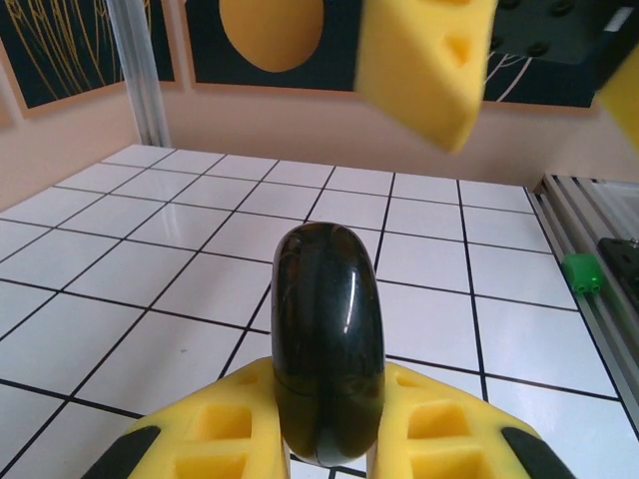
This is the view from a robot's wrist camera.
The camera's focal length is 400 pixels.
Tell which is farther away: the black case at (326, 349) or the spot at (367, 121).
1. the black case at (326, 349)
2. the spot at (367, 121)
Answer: 2. the spot at (367, 121)
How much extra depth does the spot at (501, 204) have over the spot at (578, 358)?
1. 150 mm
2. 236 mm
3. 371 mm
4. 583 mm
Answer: 2. 236 mm
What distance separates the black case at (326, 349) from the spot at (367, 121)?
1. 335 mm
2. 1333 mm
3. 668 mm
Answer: 3. 668 mm
